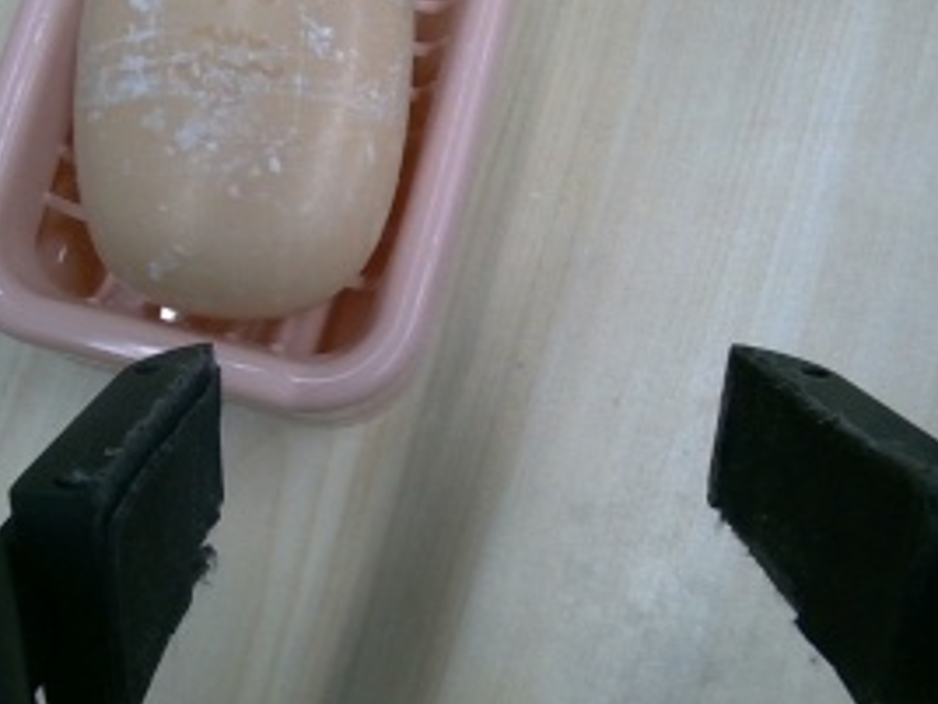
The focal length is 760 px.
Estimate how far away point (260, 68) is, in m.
0.121
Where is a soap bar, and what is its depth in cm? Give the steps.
Location: (246, 33)
Opposite edges: (75, 122), (404, 122)
Size in the image = 404 − 75 = 329 px
Actual size ≈ 5.5 cm
Depth = focal length × actual size / size in the image = 760 × 5.5 / 329 = 12.7 cm
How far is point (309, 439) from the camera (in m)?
0.159
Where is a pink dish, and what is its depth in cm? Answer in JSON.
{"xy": [316, 362], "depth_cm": 12.9}
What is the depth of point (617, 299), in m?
0.163
